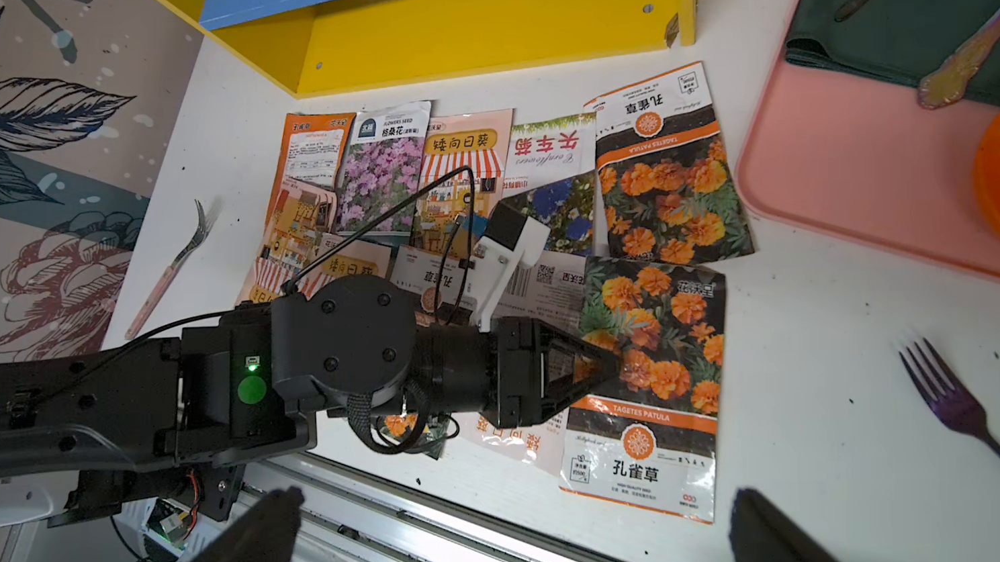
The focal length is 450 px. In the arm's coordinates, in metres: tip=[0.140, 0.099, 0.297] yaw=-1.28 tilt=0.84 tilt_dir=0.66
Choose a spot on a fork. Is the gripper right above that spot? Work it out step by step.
Fork: pixel (942, 391)
Spot straight below the gripper: (650, 435)
Gap right in the picture ≈ 0.184 m
Gap up in the picture ≈ 0.029 m
Picture right, in the arm's axes = (cos(yaw), sin(yaw)) = (cos(-1.28), sin(-1.28)) = (0.287, -0.958)
Picture up, in the arm's axes = (-sin(yaw), cos(yaw)) = (0.958, 0.287)
Move = gap right * picture right + gap up * picture up = 0.184 * (0.287, -0.958) + 0.029 * (0.958, 0.287) = (0.081, -0.168) m
Target = tip + move = (0.140, 0.099) + (0.081, -0.168) = (0.221, -0.069) m
Distance to move = sqrt(0.081^2 + (-0.168)^2) = 0.187 m
Lined up (within 0.02 m)? 0.187 >= 0.02, so no
